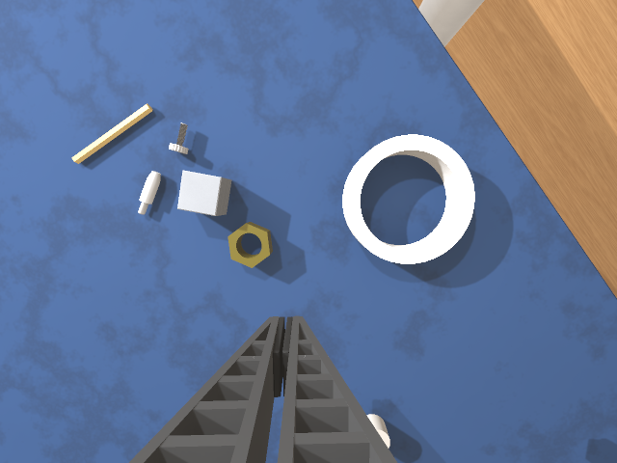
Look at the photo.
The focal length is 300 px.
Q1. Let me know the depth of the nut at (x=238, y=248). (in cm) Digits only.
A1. 25.1

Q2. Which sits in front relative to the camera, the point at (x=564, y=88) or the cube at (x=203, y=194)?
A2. cube at (x=203, y=194)

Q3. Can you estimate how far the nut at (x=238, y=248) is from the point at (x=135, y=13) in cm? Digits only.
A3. 20.7

